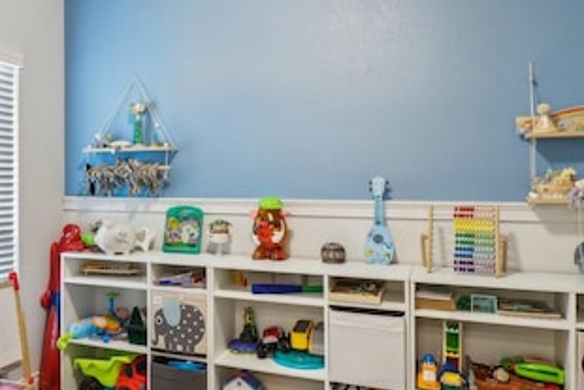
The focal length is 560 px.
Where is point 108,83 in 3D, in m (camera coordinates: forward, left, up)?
(3.55, 1.23, 0.74)

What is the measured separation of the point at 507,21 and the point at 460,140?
61 cm

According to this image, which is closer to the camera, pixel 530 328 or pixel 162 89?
pixel 530 328

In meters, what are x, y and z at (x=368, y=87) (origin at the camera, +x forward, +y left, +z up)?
(3.14, -0.38, 0.58)

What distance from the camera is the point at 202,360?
295 centimetres

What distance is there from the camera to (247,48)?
3.29 metres

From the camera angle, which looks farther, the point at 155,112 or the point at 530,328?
the point at 155,112

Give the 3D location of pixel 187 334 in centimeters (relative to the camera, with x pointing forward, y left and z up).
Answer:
(295, 57, -75)

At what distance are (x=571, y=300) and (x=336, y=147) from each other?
1.28 meters

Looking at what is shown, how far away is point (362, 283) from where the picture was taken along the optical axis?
289 centimetres

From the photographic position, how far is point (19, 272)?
3225 millimetres

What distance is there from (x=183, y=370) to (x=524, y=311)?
164 cm

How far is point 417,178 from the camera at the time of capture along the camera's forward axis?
10.1ft

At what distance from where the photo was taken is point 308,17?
3208 mm

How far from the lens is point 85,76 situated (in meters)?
3.60

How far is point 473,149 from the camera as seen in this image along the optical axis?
3012mm

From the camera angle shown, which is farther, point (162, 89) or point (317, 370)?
point (162, 89)

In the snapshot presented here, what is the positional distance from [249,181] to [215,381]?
114cm

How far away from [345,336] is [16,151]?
221cm

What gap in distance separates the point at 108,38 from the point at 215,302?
190 centimetres

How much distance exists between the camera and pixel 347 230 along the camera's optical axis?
314 centimetres
